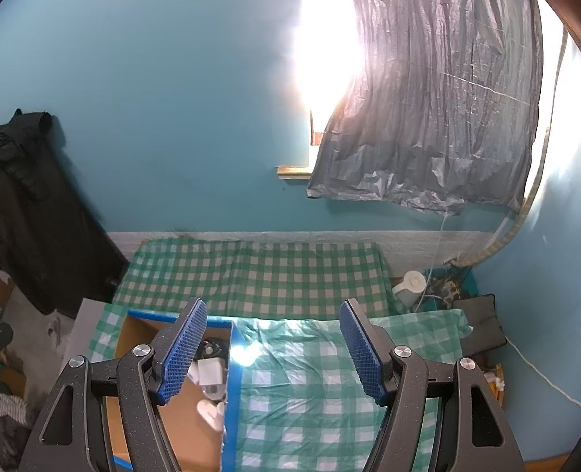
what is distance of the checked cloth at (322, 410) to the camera Approx. 352 mm
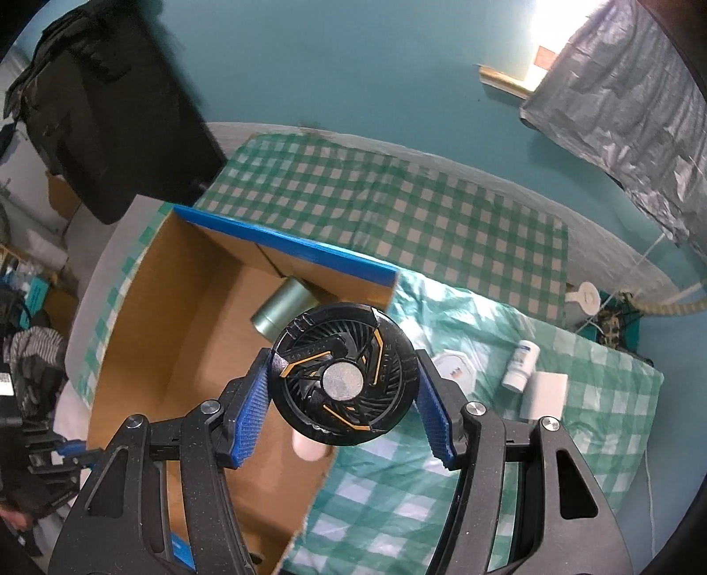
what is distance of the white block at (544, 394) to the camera Approx. 201 mm
